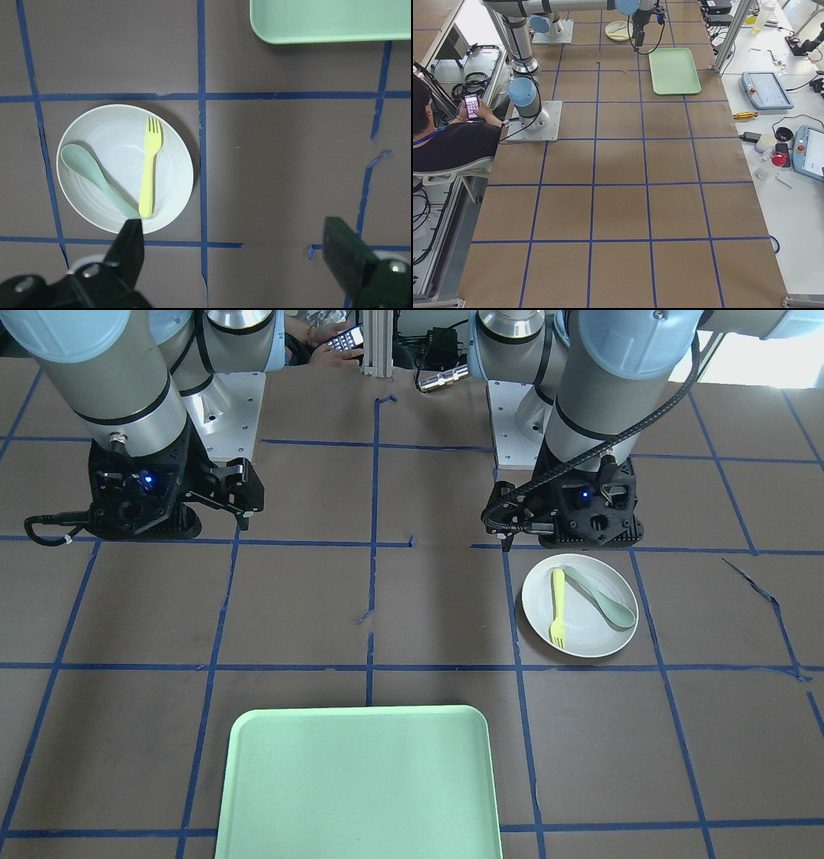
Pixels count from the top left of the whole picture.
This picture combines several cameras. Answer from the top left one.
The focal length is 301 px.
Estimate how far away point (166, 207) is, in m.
0.452
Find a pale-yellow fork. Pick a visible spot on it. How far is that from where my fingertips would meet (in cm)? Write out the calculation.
Where the fingertips would meet: at (232, 225), depth ≈ 15.9 cm
Pale-yellow fork: at (148, 168), depth ≈ 43.6 cm
Forward = object depth − fingertip depth = 43.6 − 15.9 = 27.7 cm
Right of the fingertips ≈ -10.1 cm
Down from the fingertips ≈ -1.6 cm
Total distance = √(forward² + right² + down²) = √(27.7² + (-10.1)² + (-1.6)²) = 29.5 cm
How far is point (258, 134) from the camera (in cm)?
42.2
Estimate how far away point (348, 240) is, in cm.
11.9
